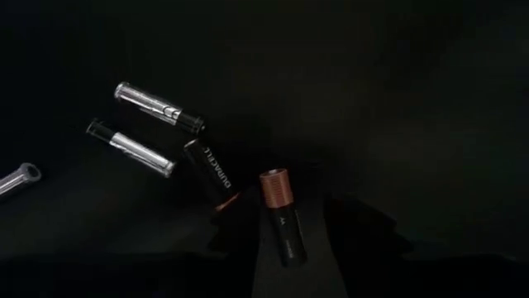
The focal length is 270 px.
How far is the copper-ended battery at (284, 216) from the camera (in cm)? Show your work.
Real span: about 1.3 cm
Opposite edges: (271, 220), (297, 214)
Apparent span = sqrt((297 - 271)^2 + (220 - 214)^2) = 27 px
Distance from the camera = focal length * real span / apparent span = 270 * 1.3 / 27 = 13.0 cm
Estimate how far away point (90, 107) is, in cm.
12.8
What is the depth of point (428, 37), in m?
0.139
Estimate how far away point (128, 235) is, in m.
0.134
